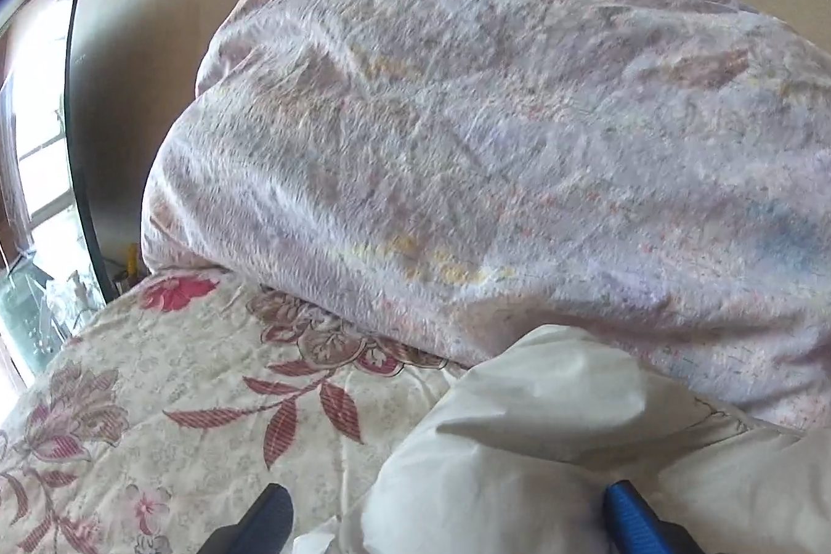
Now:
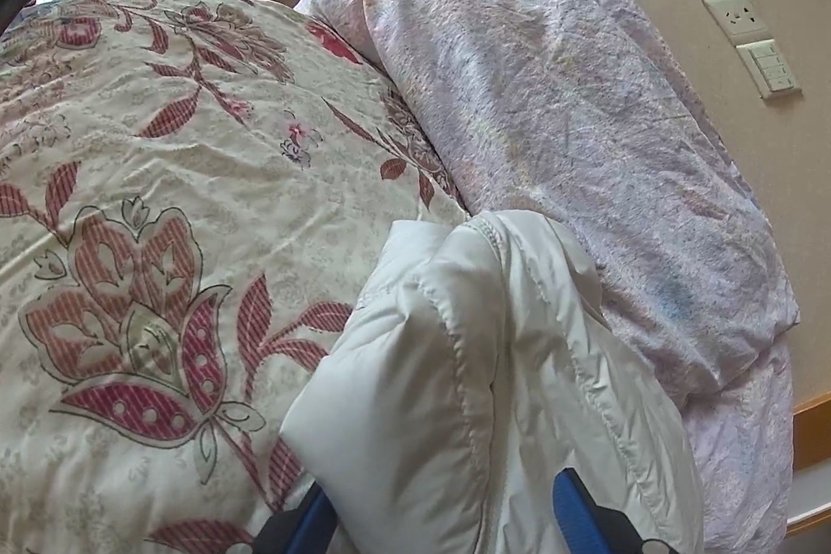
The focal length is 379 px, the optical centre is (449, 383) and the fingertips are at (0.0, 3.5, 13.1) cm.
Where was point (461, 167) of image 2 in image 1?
[381, 319]
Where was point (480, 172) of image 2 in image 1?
[406, 307]
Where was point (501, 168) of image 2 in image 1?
[411, 292]
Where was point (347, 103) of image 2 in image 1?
[198, 382]
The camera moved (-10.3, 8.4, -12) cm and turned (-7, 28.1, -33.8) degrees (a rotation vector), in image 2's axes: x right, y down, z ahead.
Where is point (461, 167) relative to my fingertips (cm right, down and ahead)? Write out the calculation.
In image 1: (381, 319)
Lens distortion: significant, but it mostly cancels in the depth
With the camera's turn undone = (381, 319) rotated by (7, -28.1, 33.8) degrees = (239, 156)
Parallax in x = 239 - 461 = -222 px
Pixels from centre = 239 - 449 = -210 px
Depth = (focal length * move right - pixels from centre * move ahead) / parallax = (379 * (-10.3) - (-210) * (-12)) / (-222) = (-3903.7 - 2520) / (-222) = -6423.7 / (-222) = 28.9 cm
Right of the camera ~ 1.0 cm
Down from the camera ~ -18.6 cm
Offset = (right, down, depth) - fingertips = (1.0, -18.6, 28.9) - (0.0, 3.5, 13.1) = (1.0, -22.1, 15.8) cm
Would the fingertips close on that exact spot? no
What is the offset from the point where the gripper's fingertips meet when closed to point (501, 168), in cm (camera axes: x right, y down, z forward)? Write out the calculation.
In image 1: (411, 292)
Lens distortion: significant, but it mostly cancels in the depth
With the camera's turn undone = (411, 292) rotated by (7, -28.1, 33.8) degrees = (292, 158)
Parallax in x = 292 - 501 = -209 px
Pixels from centre = 292 - 449 = -157 px
Depth = (focal length * move right - pixels from centre * move ahead) / parallax = (379 * (-10.3) - (-157) * (-12)) / (-209) = (-3903.7 - 1884) / (-209) = -5787.7 / (-209) = 27.7 cm
Right of the camera ~ 4.3 cm
Down from the camera ~ -17.9 cm
Offset = (right, down, depth) - fingertips = (4.3, -17.9, 27.7) - (0.0, 3.5, 13.1) = (4.3, -21.4, 14.6) cm
Would the fingertips close on that exact spot? no
